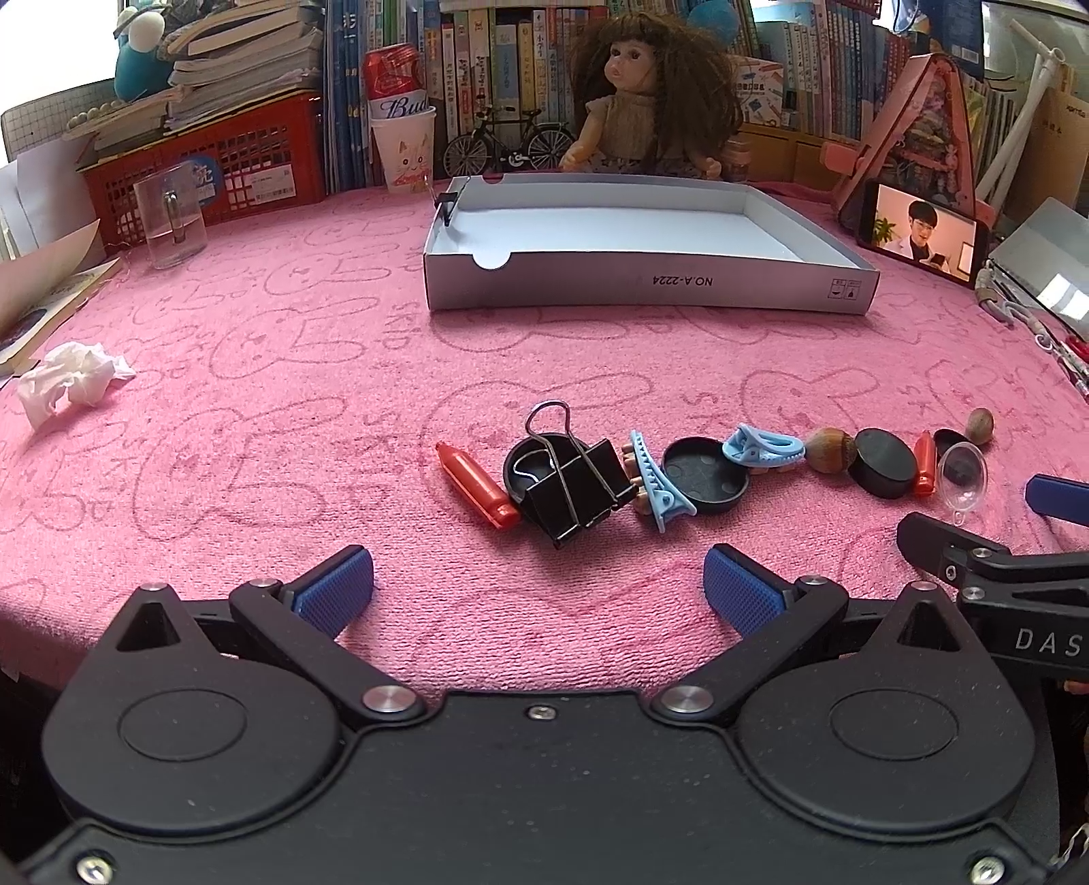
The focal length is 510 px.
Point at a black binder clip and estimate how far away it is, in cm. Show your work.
Pixel: (569, 499)
Edge pixels: (512, 500), (605, 439)
Apparent span = √((605 − 512)² + (500 − 439)²) = 111 px
True span ≈ 3.6 cm
Depth = focal length × true span ÷ apparent span = 510 × 3.6 ÷ 111 = 16.5 cm
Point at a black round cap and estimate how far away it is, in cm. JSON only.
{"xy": [886, 468], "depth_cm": 17.5}
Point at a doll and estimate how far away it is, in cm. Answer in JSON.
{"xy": [652, 81], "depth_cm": 44.8}
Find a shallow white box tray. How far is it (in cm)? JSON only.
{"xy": [716, 237], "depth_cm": 40.2}
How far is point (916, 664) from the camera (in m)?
0.06
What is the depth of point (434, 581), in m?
0.15
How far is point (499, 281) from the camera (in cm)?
27.5
